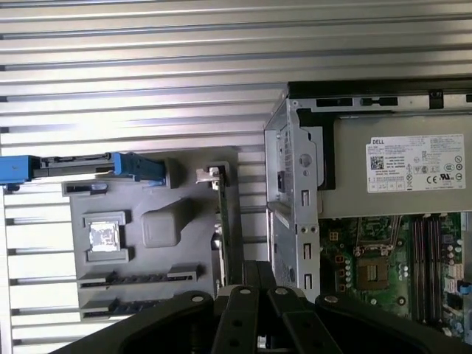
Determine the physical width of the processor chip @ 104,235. 1.4 inches
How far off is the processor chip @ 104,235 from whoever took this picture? 14.2 inches
